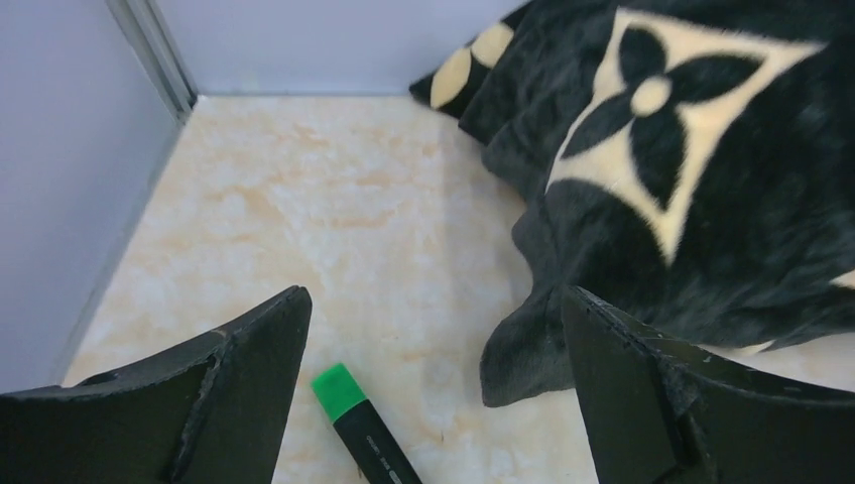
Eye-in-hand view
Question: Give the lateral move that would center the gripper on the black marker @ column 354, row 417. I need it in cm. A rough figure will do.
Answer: Maybe 5 cm left.

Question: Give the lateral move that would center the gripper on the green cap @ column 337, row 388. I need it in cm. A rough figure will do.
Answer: Maybe 6 cm left.

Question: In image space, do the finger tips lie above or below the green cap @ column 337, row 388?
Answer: The finger tips appear above the green cap @ column 337, row 388 in the photo.

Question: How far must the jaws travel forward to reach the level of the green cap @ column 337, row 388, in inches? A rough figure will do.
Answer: 1 in in the pointing direction.

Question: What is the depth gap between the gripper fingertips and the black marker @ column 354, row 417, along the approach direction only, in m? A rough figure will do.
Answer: I'd say 0.01 m.

